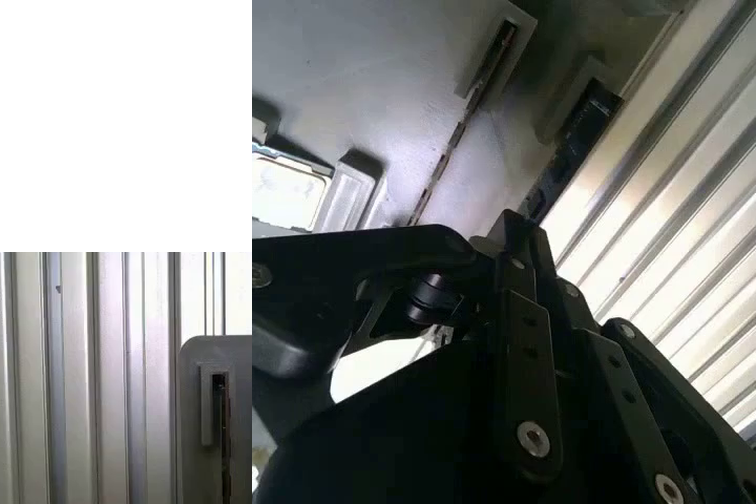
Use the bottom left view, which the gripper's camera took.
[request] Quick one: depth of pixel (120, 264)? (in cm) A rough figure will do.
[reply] approximately 20 cm
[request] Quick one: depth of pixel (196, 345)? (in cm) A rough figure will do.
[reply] approximately 19 cm
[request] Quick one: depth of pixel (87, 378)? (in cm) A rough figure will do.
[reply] approximately 20 cm
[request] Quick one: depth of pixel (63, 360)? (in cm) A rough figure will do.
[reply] approximately 20 cm
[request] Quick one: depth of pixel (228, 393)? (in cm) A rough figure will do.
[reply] approximately 16 cm
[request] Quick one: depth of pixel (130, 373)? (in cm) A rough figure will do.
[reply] approximately 20 cm
